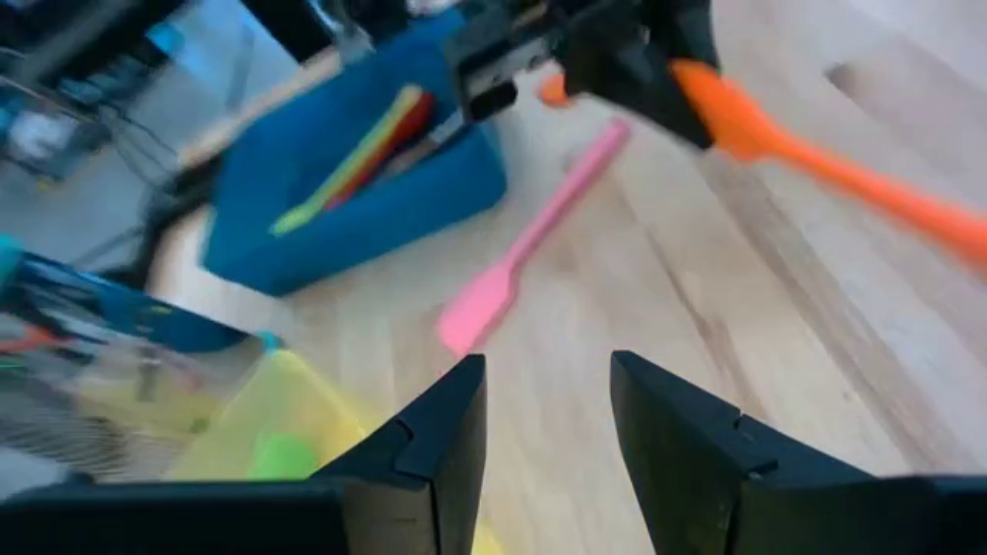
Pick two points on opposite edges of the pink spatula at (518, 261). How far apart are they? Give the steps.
Real size: about 18.0 cm
Endpoints: (444, 344), (617, 152)
Size in pixels = sqrt((617 - 444)^2 + (344 - 152)^2) = 258 px
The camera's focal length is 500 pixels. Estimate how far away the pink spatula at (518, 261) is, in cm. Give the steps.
Distance = focal length * real size / size in pixels = 500 * 18.0 / 258 = 34.9 cm
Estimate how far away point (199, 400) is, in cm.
34.4
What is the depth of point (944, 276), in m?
0.226
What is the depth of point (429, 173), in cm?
33.6
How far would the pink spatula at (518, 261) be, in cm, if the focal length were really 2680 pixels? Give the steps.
Distance = focal length * real size / size in pixels = 2680 * 18.0 / 258 = 187.0 cm
